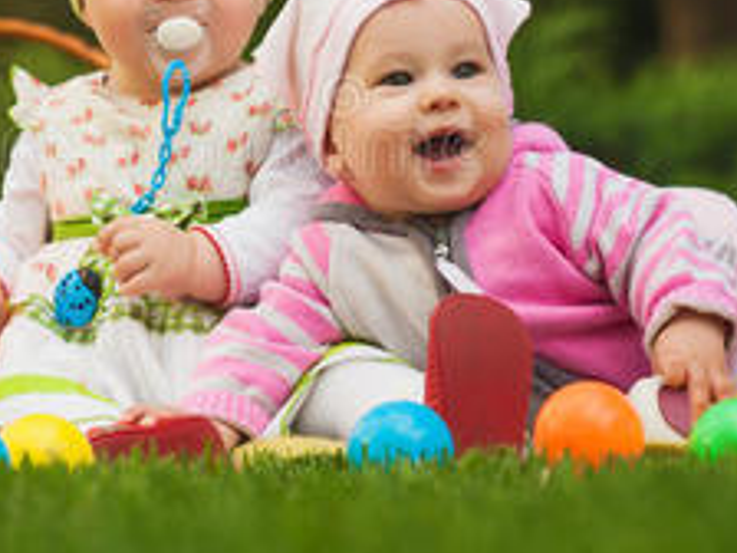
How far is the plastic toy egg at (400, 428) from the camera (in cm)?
206.6
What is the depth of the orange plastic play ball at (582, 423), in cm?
206.2
